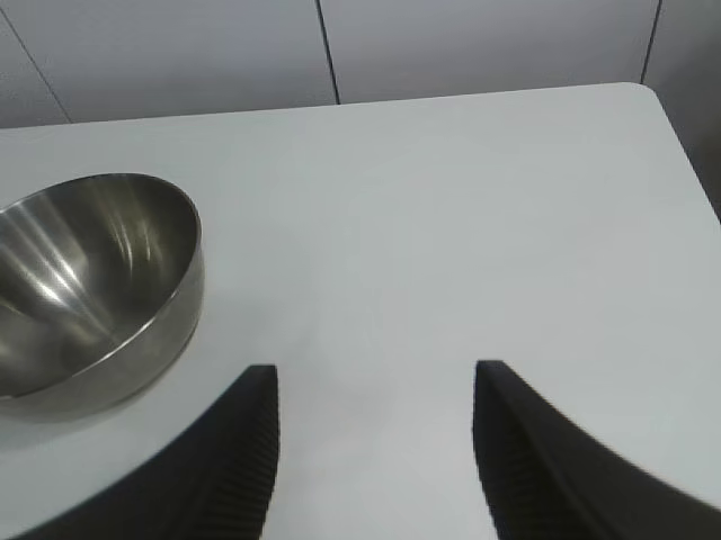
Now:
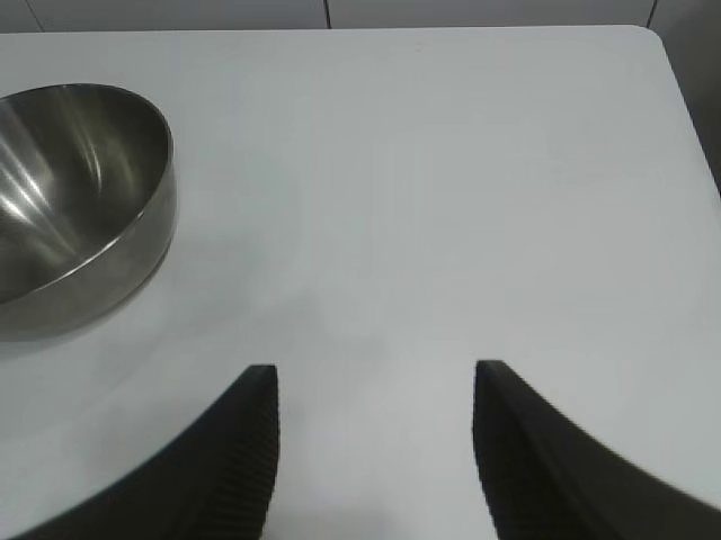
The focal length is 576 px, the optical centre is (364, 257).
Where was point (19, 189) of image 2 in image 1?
[55, 274]
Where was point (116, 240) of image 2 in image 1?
[153, 320]
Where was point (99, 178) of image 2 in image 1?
[130, 259]
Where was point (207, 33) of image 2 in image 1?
[226, 117]
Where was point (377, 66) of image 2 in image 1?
[388, 139]
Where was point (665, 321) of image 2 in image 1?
[687, 375]
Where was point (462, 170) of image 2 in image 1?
[475, 234]
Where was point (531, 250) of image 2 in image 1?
[548, 309]
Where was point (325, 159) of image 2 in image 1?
[342, 229]
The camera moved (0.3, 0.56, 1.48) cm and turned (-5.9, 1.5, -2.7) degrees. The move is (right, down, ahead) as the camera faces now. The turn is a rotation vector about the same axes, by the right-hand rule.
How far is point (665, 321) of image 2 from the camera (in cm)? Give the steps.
Match in image 1: (687, 375)
Lens distortion: small
Corrected for the turn = (687, 375) rotated by (5.9, -1.5, 2.7) degrees = (658, 327)
Shift in x = 658 − 665 = -7 px, too small to triangulate
Depth by eye ≈ 36.4 cm
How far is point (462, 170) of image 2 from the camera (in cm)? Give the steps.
Match in image 1: (475, 234)
Lens distortion: small
Corrected for the turn = (475, 234) rotated by (5.9, -1.5, 2.7) degrees = (463, 179)
Shift in y = 179 − 170 = 9 px, too small to triangulate
Depth by eye ≈ 46.5 cm
